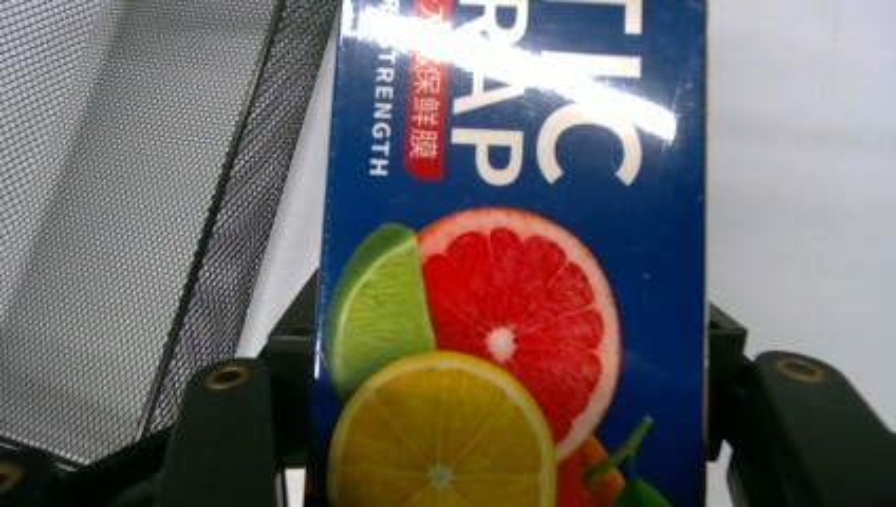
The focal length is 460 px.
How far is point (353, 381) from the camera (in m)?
0.068
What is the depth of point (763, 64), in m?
0.220
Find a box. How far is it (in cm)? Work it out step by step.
Pixel: (512, 305)
Opposite edges: (324, 253), (704, 253)
Size in the image = 704 - 324 = 380 px
Physical size: about 5.8 cm
Depth = focal length * physical size / size in the image = 460 * 5.8 / 380 = 7.0 cm
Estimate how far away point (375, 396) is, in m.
0.066
